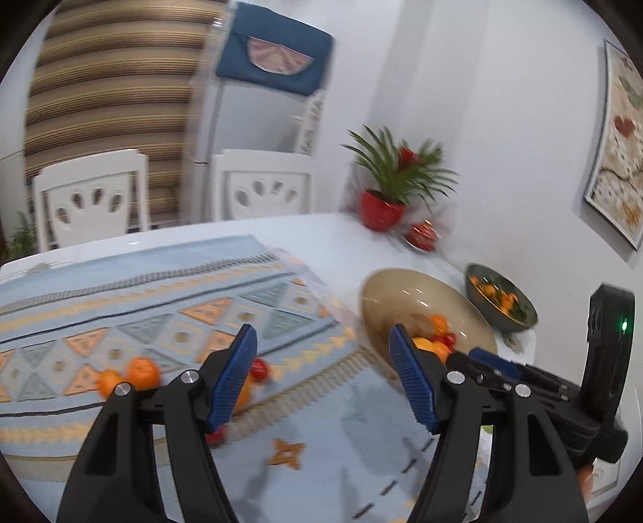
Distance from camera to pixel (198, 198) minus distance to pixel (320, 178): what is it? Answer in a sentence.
Pixel (198, 198) is 153 mm farther back.
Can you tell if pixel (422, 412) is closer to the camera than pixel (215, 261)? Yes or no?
Yes.
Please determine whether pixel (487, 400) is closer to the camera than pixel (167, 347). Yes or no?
Yes.
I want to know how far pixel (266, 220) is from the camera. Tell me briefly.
Around 667 mm.
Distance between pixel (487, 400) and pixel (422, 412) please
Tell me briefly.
Roughly 24 mm.
